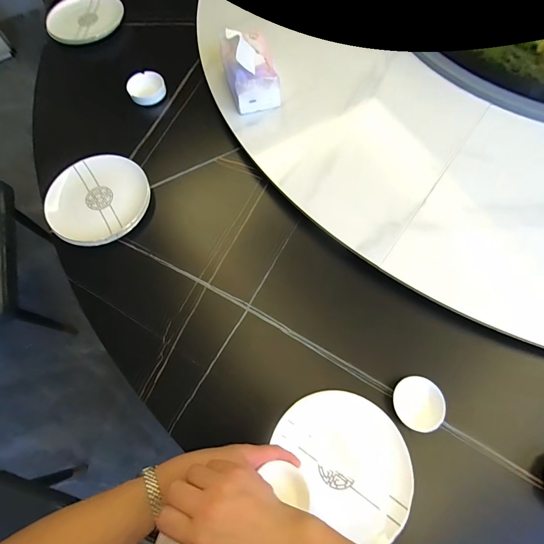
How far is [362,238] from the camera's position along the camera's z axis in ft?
1.83

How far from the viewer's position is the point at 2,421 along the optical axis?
1.29m

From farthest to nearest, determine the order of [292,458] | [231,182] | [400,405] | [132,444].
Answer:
[132,444]
[231,182]
[400,405]
[292,458]

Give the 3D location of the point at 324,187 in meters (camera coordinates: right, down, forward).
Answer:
(0.101, -0.161, 0.599)

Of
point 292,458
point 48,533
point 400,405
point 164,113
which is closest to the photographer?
point 48,533

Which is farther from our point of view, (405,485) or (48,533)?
(405,485)

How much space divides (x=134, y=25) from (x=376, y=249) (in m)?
0.89

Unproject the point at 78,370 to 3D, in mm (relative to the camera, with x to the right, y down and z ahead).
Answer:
(-756, 386, 1222)

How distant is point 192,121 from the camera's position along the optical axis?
721mm

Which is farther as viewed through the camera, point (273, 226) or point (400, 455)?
point (273, 226)

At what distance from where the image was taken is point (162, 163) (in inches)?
26.57

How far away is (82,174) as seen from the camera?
642 millimetres

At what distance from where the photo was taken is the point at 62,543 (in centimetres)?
26.6

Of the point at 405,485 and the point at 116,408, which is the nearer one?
the point at 405,485

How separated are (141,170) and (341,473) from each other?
655mm

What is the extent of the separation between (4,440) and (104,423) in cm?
49.4

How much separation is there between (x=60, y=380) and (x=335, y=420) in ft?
4.02

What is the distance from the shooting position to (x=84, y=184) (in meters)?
0.64

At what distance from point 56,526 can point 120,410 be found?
1029 millimetres

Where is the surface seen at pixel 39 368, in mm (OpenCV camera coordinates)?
(-922, 383, 1241)

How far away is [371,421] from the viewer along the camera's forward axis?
1.527 feet

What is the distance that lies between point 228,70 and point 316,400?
2.206ft

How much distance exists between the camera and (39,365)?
4.052 ft
